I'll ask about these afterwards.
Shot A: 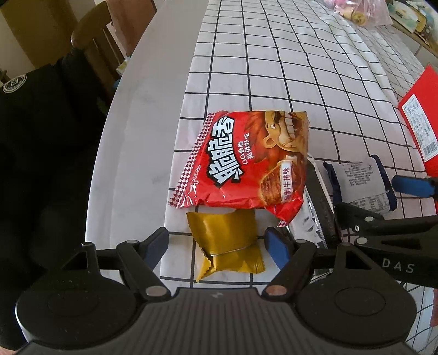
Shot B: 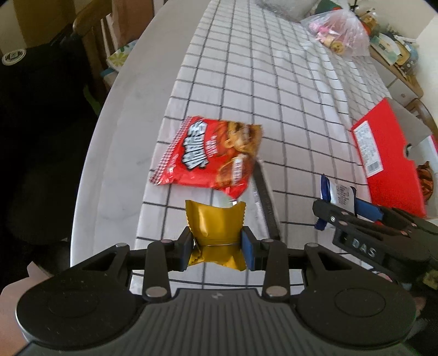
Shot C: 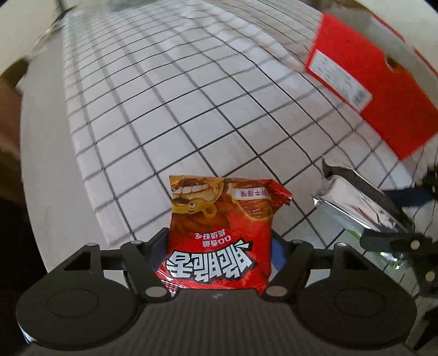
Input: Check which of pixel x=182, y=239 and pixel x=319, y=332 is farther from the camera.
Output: pixel x=182, y=239
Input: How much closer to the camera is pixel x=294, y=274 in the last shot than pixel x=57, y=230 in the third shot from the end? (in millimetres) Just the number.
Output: 228
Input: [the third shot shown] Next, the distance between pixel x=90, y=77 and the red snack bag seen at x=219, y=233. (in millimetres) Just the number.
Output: 310
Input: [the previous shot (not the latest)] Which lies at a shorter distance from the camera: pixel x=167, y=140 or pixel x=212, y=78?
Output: pixel x=167, y=140
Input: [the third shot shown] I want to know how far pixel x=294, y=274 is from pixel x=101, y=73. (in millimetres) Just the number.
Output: 345
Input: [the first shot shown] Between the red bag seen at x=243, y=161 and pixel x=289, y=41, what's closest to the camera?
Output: red bag seen at x=243, y=161
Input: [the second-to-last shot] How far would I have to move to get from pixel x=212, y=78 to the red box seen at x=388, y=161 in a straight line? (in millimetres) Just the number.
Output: 319
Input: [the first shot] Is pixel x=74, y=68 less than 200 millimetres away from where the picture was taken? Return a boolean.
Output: False
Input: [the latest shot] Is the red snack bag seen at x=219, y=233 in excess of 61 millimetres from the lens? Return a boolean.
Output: True
